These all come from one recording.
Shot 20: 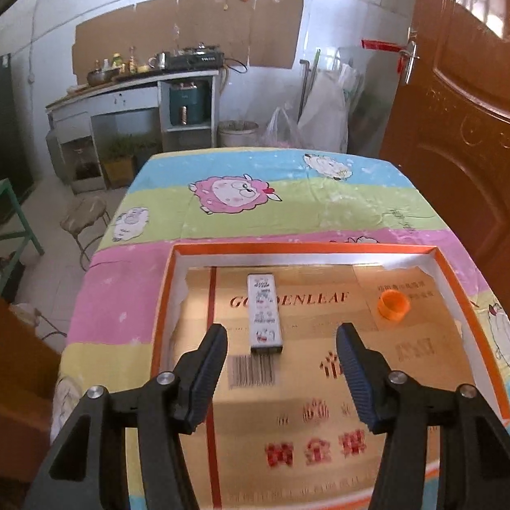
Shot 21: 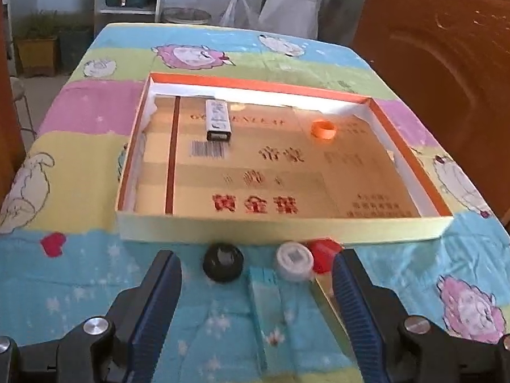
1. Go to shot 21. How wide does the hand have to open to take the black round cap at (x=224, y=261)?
about 1.2 in
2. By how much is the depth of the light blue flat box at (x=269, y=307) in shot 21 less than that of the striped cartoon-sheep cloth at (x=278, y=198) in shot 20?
4.9 in
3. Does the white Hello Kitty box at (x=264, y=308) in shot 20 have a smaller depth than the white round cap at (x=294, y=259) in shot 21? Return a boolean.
true
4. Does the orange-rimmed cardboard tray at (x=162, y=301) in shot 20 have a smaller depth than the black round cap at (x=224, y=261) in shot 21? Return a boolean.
true
